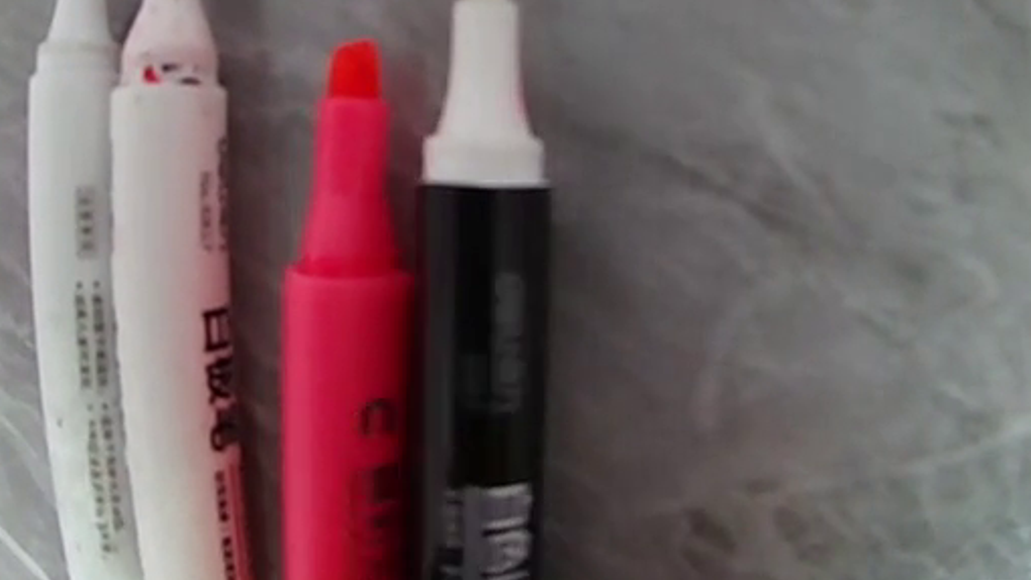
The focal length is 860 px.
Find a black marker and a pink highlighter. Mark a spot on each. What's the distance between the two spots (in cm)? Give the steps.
Black marker: at (484, 380), depth ≈ 8.6 cm
Pink highlighter: at (344, 380), depth ≈ 9.1 cm
Offset in the image plane ≈ 1.5 cm
Depth offset = 9.1 - 8.6 = 0.5 cm
Total distance = √(offset in the image plane² + depth offset²) = √(1.5² + 0.5²) = 1.6 cm
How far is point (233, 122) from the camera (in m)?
0.109
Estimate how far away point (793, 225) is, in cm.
8.9
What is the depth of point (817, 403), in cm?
8.9
